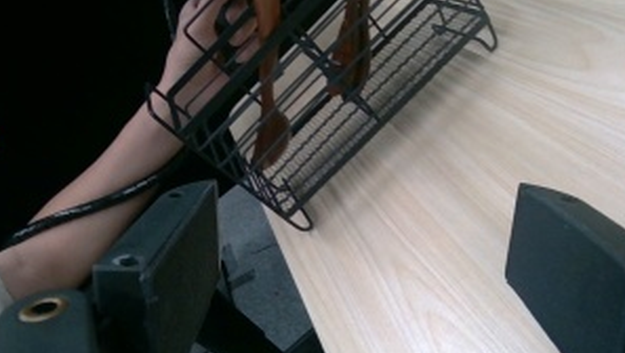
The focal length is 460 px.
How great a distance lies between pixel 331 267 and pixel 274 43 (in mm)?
156

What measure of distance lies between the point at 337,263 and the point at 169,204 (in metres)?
0.240

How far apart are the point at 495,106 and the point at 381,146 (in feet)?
0.292

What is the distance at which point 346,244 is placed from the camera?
324 millimetres

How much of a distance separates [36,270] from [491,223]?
1.333 feet

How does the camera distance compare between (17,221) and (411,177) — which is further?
(17,221)

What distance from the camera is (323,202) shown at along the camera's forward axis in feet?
1.195

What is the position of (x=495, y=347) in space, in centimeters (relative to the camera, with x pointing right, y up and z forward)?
(8.9, -8.3, 22.0)

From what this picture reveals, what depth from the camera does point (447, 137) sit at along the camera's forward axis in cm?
31.7

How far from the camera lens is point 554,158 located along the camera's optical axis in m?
0.255

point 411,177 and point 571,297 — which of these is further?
point 411,177

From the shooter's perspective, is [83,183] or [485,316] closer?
[485,316]

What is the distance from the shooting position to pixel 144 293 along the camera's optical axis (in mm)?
66

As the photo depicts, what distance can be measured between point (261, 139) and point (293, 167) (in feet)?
0.271

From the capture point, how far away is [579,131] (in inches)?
9.97

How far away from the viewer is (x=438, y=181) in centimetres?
30.0

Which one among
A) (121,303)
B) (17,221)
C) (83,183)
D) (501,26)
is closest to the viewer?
(121,303)

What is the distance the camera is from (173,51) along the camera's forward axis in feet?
1.381

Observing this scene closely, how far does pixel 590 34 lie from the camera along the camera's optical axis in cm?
28.4

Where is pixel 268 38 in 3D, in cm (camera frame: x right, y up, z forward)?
(-2.5, 7.9, 26.3)

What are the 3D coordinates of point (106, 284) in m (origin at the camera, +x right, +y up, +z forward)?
(-0.030, -0.016, 0.066)

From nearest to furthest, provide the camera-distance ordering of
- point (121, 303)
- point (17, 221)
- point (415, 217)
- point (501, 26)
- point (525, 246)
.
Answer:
point (121, 303), point (525, 246), point (415, 217), point (501, 26), point (17, 221)

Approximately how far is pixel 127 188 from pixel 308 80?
0.213 metres
